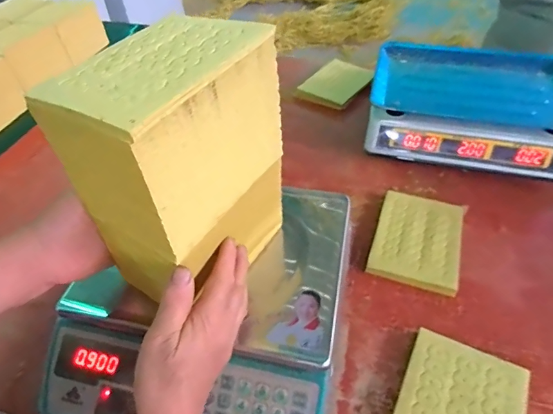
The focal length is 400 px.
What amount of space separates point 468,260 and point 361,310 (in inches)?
6.76

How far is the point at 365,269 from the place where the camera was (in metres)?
0.551

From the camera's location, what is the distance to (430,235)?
579mm

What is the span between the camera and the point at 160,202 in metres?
0.280

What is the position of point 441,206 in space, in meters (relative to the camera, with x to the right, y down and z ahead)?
(0.251, -0.001, 0.617)

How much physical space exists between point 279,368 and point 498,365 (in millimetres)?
250

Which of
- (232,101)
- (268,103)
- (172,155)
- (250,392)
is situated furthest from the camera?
(250,392)

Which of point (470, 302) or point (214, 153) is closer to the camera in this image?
point (214, 153)

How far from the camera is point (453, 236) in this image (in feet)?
1.891

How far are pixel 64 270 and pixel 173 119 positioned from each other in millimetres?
207

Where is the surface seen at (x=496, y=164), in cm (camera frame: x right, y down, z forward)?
(35.5, -6.9, 65.7)

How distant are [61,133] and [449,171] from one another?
23.92 inches

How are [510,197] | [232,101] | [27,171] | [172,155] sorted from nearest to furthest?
[172,155] → [232,101] → [510,197] → [27,171]

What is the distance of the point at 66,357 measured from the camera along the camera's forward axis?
16.56 inches

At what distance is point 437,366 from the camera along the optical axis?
44.9 centimetres

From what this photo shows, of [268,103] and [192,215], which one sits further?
[268,103]

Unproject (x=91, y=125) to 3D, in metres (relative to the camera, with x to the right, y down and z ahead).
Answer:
(-0.122, -0.054, 0.254)

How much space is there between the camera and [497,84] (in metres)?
0.697

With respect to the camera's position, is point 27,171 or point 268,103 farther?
point 27,171

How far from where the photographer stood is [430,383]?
43.7 cm

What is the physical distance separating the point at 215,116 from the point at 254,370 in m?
0.249

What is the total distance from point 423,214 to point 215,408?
1.329ft

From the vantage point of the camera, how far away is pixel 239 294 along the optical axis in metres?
0.356
